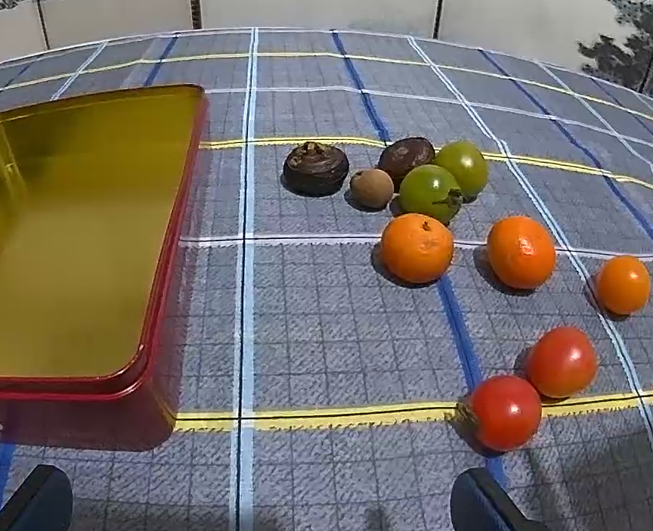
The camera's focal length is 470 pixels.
Input: If I'm looking through this camera, how far away is the spot at pixel (x=524, y=29)? Round it.
Output: approx. 0.84 m
Input: What depth does the camera see the spot at pixel (x=78, y=428) at? Round it.
Output: approx. 0.14 m
Input: Can you tell how far the spot at pixel (x=371, y=260) is from the camera? Round it.
Output: approx. 0.25 m
Input: depth of the spot at pixel (x=303, y=476)
Round it.
Output: approx. 0.16 m
Input: Answer this for the image: the spot at pixel (x=396, y=404) closer to the camera than the spot at pixel (x=541, y=321)? (Y/N)
Output: Y
